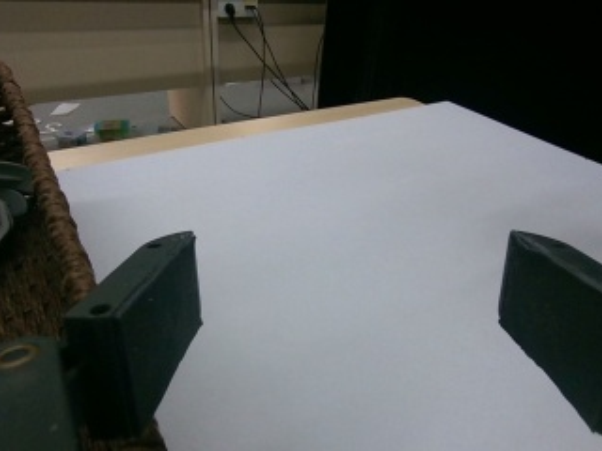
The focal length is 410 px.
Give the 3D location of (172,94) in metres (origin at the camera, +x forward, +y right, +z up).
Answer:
(2.117, -0.659, 0.670)

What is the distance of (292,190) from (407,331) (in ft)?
0.653

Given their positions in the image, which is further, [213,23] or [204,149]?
[213,23]

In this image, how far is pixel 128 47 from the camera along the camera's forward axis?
148.5 centimetres

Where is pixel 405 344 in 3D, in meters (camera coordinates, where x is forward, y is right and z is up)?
(0.269, 0.070, -0.080)

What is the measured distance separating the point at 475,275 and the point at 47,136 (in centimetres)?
207.1

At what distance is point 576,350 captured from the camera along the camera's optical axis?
0.074m

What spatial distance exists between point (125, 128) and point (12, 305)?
1.816 m

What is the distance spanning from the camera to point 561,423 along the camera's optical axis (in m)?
0.230

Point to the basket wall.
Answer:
(46, 220)

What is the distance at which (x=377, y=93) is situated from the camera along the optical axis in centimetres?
145.9

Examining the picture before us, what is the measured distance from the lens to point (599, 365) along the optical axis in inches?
2.71

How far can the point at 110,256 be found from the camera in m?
0.320

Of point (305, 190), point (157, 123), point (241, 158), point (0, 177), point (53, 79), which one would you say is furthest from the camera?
point (157, 123)

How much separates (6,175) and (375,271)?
0.300 meters

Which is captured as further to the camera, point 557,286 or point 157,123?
point 157,123

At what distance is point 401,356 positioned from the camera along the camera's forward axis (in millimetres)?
262

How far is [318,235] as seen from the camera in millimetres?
363
